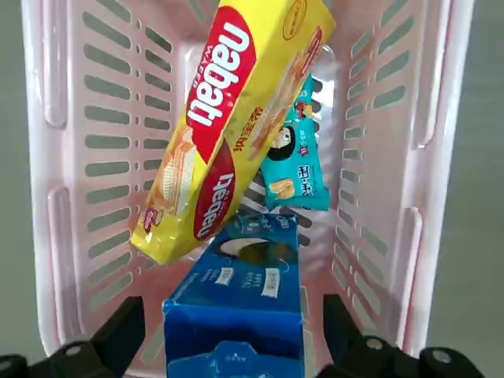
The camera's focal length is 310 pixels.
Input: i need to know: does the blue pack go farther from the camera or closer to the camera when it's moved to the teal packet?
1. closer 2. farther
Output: 2
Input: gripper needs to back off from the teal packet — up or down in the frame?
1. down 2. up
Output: 1
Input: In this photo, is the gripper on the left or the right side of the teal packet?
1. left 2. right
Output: 1
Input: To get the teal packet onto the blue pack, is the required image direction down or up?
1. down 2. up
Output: 1
